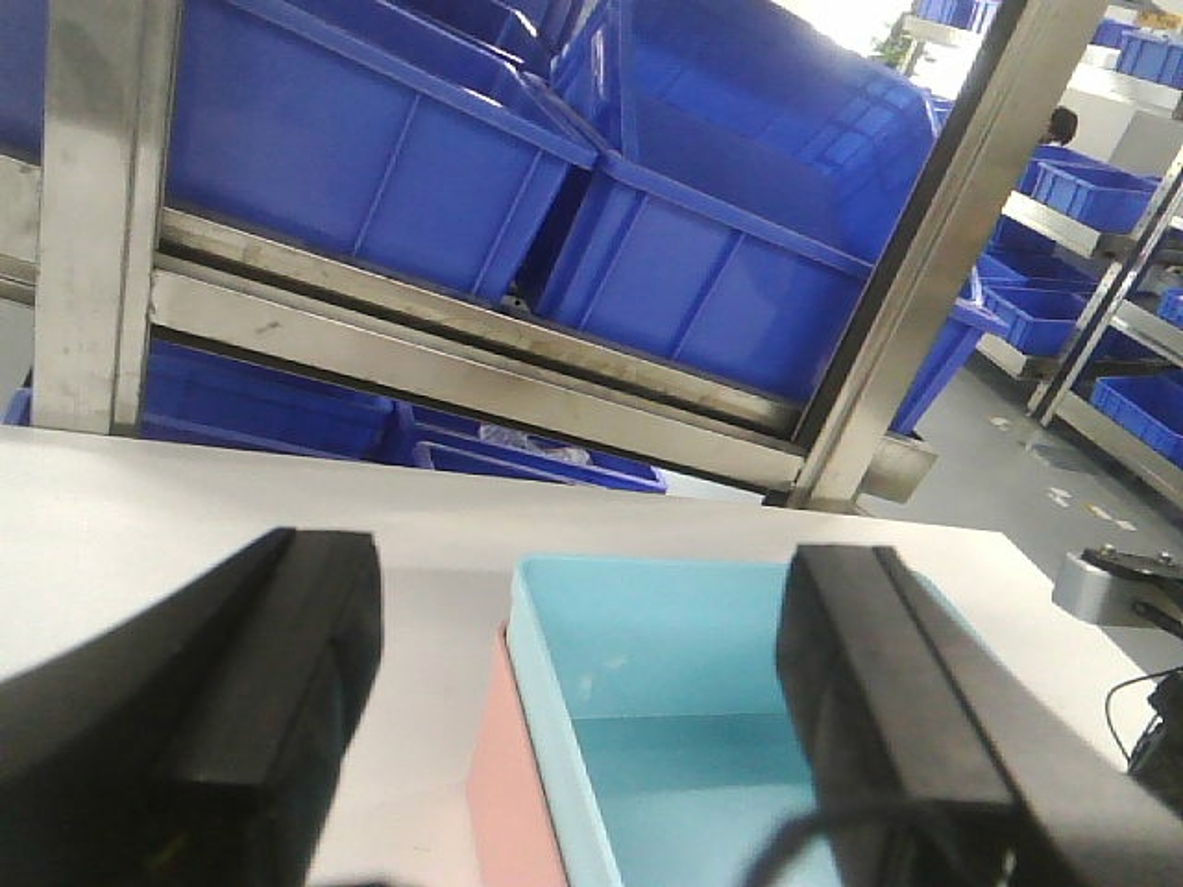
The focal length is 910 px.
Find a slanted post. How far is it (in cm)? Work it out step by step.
Location: (925, 278)
Edge pixels: (898, 229), (971, 265)
Apparent size = √((971 − 898)² + (265 − 229)²) = 81 px
Real size ≈ 7.0 cm
Distance = focal length × real size ÷ apparent size = 910 × 7.0 ÷ 81 = 78.6 cm
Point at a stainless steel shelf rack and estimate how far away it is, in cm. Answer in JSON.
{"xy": [463, 352], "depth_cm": 76.1}
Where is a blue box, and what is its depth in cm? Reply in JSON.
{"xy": [703, 740], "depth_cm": 52.3}
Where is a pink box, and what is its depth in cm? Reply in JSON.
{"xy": [503, 795], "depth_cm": 41.8}
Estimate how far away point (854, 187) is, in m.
1.00
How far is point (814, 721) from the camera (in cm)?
10.0
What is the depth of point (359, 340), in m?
0.71
